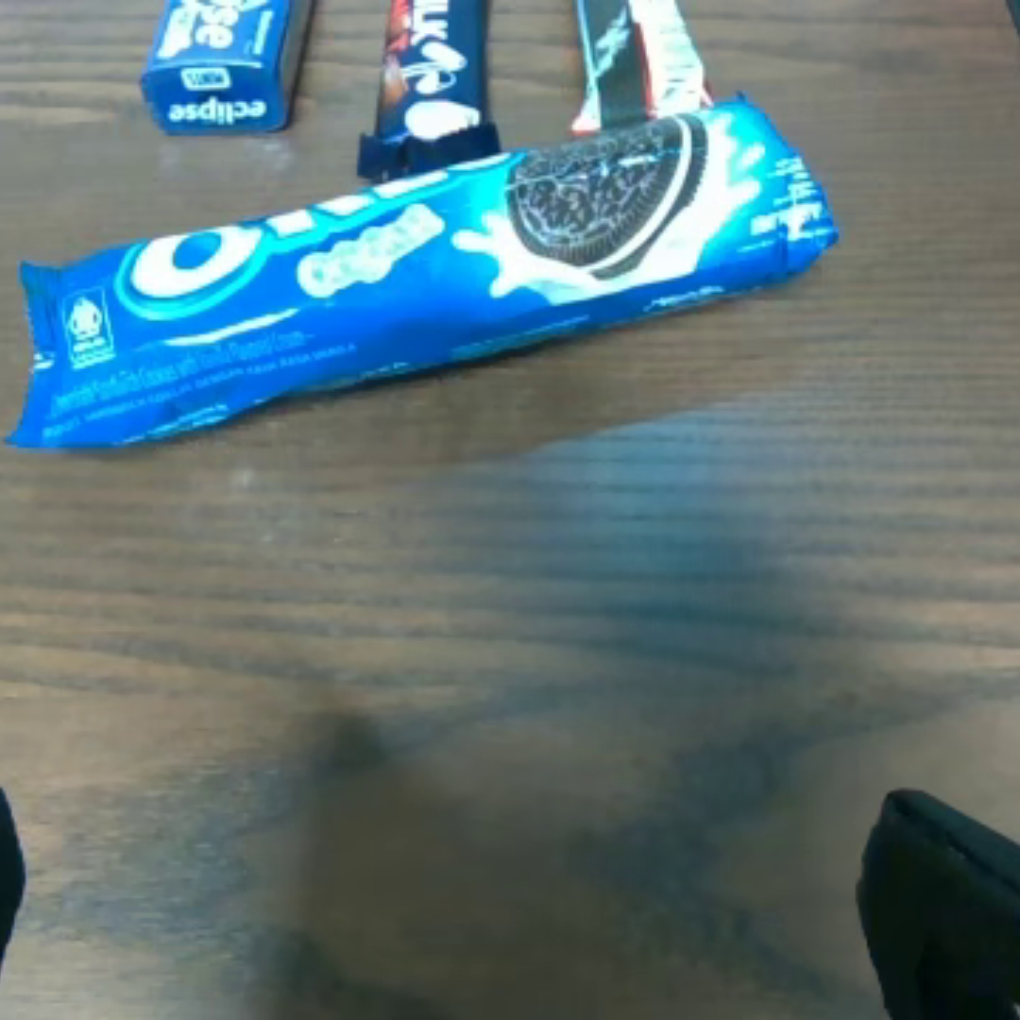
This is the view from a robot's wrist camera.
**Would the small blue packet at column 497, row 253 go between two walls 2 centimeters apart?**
nope

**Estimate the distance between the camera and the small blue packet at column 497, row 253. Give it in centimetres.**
19.3 centimeters

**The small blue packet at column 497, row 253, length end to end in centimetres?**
17.0 centimeters

